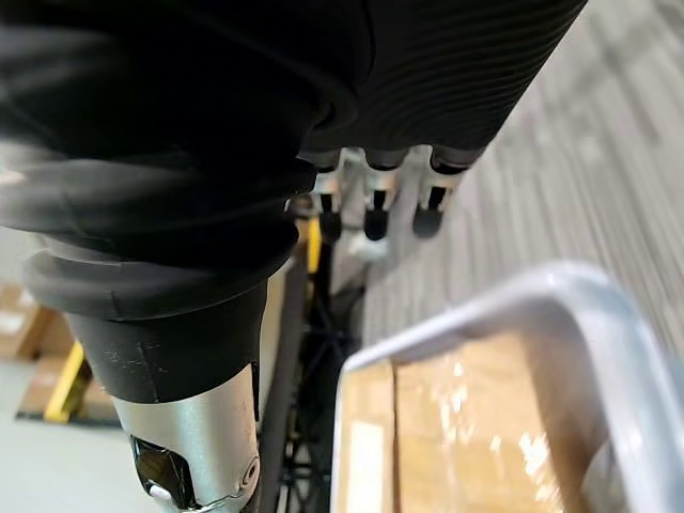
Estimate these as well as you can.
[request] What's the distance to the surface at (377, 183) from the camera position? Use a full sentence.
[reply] The surface at (377, 183) lies at roughly 15.0 cm from the camera.
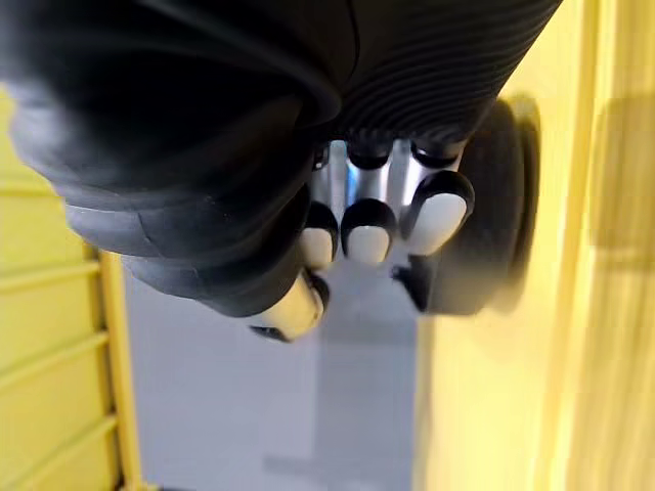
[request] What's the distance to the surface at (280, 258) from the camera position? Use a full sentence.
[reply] The surface at (280, 258) lies at roughly 7.4 cm from the camera.
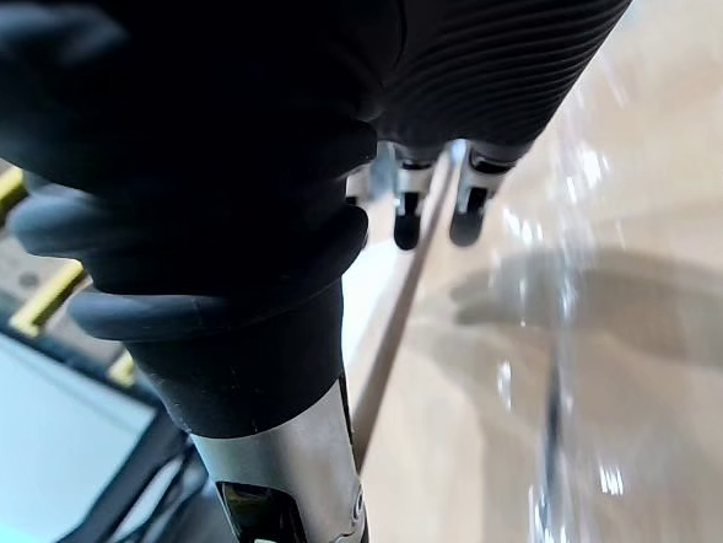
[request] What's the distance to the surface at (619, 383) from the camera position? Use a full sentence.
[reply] The surface at (619, 383) lies at roughly 11.3 cm from the camera.
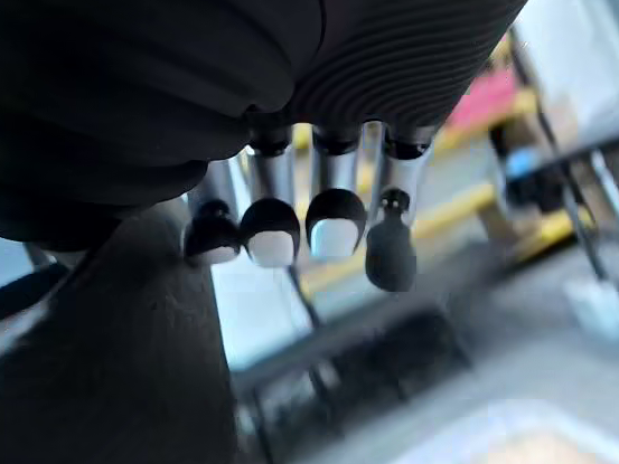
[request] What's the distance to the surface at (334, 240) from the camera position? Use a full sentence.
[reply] The surface at (334, 240) lies at roughly 11.6 cm from the camera.
